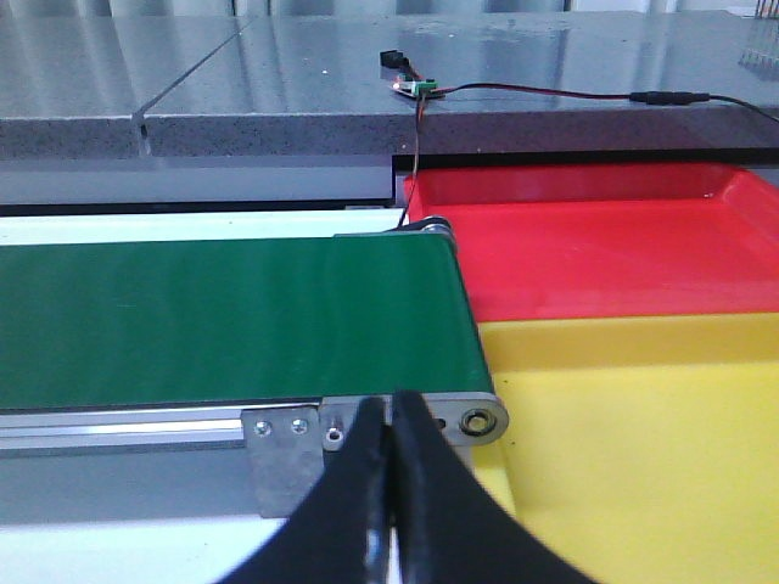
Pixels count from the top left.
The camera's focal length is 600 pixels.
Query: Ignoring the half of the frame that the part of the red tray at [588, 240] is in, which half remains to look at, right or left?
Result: left
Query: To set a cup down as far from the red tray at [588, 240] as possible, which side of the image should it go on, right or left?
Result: left
